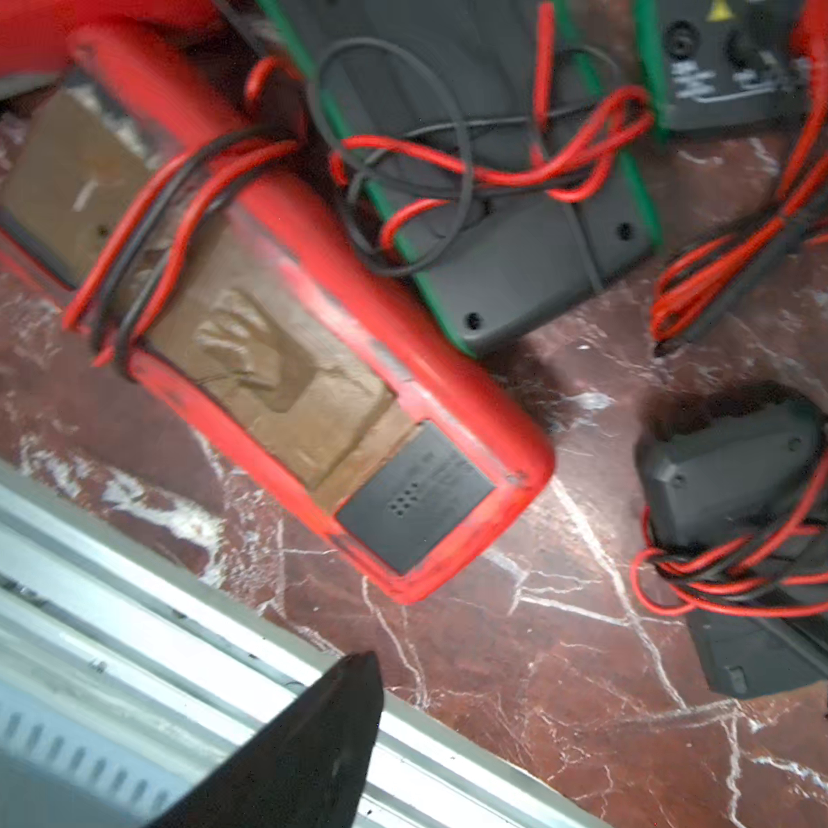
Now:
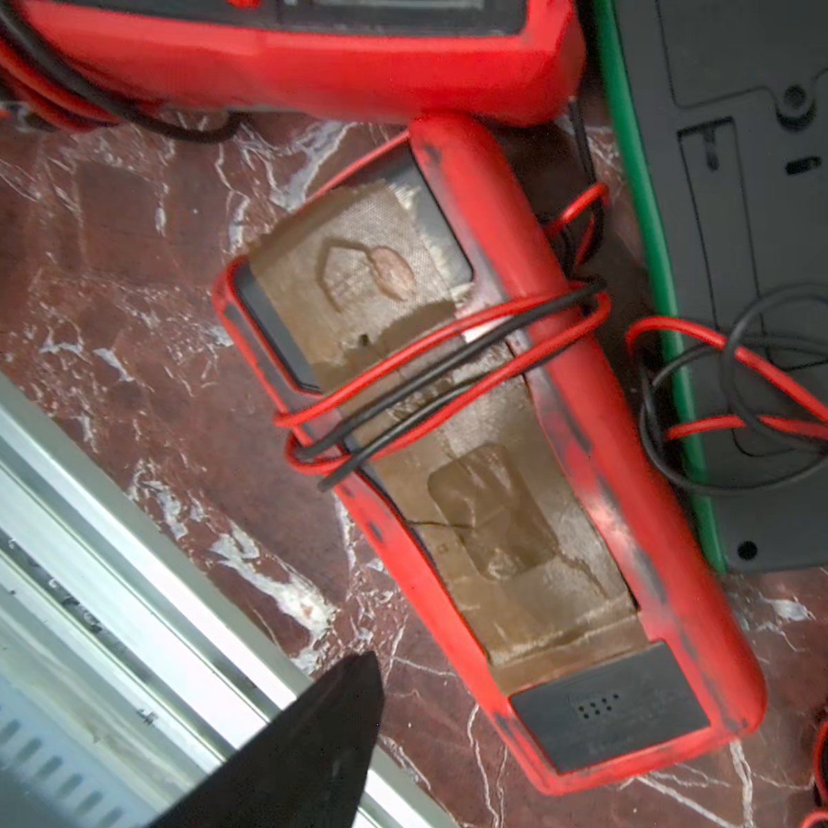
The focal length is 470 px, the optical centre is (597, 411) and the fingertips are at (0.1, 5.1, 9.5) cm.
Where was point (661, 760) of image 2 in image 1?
[474, 533]
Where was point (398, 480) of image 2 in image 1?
[175, 347]
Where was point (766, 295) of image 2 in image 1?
[407, 93]
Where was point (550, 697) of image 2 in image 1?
[365, 505]
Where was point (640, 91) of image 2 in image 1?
out of view
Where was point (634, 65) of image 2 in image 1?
out of view
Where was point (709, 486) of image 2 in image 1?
[411, 266]
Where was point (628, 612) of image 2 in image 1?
[390, 402]
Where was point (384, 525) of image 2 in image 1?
[180, 391]
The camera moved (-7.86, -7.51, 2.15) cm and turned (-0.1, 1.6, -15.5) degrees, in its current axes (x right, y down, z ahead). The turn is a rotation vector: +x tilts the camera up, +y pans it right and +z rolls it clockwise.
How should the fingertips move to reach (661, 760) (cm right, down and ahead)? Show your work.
In image 1: (474, 533)
Lens distortion: small
Without the rotation = (474, 533) rotated by (0.1, -1.6, 15.5) degrees = (432, 494)
Disparity in y = 494 − 760 = -266 px
Pixels from centre = 494 − 411 = 83 px
Depth = (focal length × move down − pixels from centre × move ahead) / disparity = (470 × (-7.51) − 83 × 2.15) / (-266) = (-3529.7 − 178.45) / (-266) = -3708.15 / (-266) = 13.9 cm
Right of the camera ≈ 1.9 cm
Down from the camera ≈ 9.7 cm
Offset = (right, down, depth) − fingertips = (1.9, 9.7, 13.9) − (0.1, 5.1, 9.5) = (1.8, 4.6, 4.4) cm
Would closing now pinch that exact spot? no
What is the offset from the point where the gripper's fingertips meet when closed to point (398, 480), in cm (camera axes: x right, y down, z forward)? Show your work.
In image 1: (175, 347)
Lens distortion: small
Without the rotation = (175, 347) rotated by (0.1, -1.6, 15.5) degrees = (184, 229)
Disparity in y = 229 − 480 = -251 px
Pixels from centre = 229 − 411 = -182 px
Depth = (focal length × move down − pixels from centre × move ahead) / disparity = (470 × (-7.51) − (-182) × 2.15) / (-251) = (-3529.7 − (-391.3)) / (-251) = -3138.4 / (-251) = 12.5 cm
Right of the camera = (x − centre x) × depth / focal length = (398 − 597) × 12.5 / 470 = -5.3 cm
Down from the camera = (y − centre y) × depth / focal length = (480 − 411) × 12.5 / 470 = 1.8 cm
Offset = (right, down, depth) − fingertips = (-5.3, 1.8, 12.5) − (0.1, 5.1, 9.5) = (-5.4, -3.3, 3.0) cm
Would closing now pinch that exact spot? no
